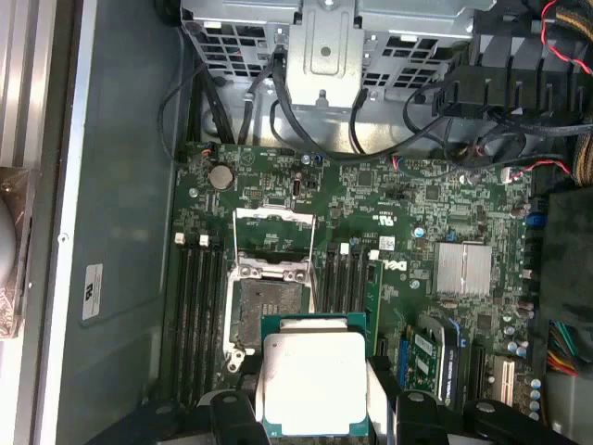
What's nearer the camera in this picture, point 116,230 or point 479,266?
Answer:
Point 116,230 is closer to the camera.
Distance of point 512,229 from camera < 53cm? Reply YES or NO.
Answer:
YES
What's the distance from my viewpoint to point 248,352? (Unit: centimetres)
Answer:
The camera is 31.0cm from point 248,352.
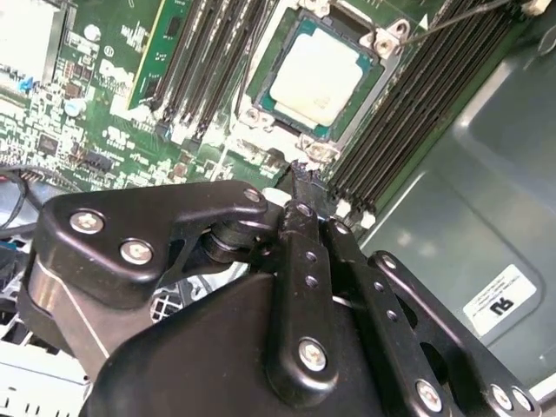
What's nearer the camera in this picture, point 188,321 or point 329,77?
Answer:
Point 188,321 is closer to the camera.
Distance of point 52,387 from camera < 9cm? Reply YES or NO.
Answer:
NO
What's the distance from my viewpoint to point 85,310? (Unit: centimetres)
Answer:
The camera is 6.3cm from point 85,310.
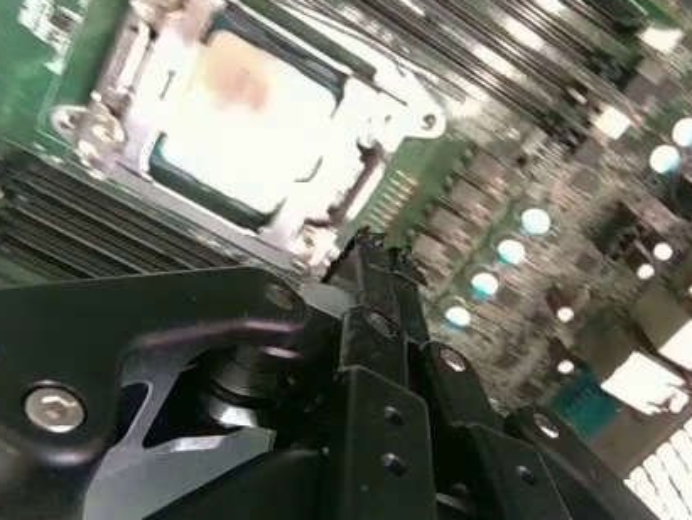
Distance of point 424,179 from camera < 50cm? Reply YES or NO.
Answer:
YES
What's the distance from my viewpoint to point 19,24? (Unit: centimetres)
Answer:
The camera is 19.2cm from point 19,24.
